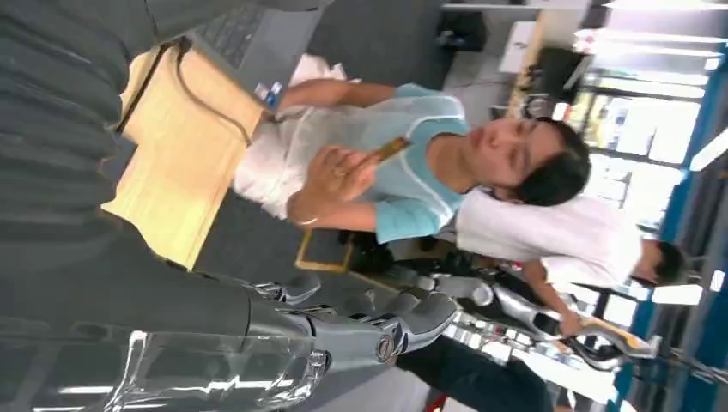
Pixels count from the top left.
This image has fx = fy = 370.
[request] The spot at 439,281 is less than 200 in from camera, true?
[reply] yes
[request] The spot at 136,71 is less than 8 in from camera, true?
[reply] no
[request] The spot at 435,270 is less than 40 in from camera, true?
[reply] no
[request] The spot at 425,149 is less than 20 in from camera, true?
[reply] no
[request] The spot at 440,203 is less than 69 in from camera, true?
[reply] yes
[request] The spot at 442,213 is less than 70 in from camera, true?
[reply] yes
